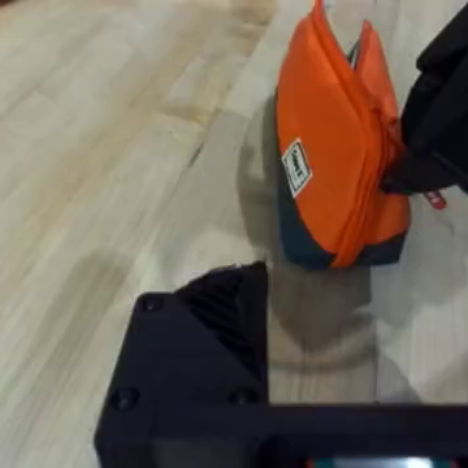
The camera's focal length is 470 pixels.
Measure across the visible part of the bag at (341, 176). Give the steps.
True size: about 14.7 cm
Opposite edges: (332, 32), (348, 265)
Size in the image = sqrt((348 - 332)^2 + (265 - 32)^2) = 234 px
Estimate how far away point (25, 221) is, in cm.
29.0
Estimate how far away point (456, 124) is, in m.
0.183
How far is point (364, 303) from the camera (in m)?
0.315
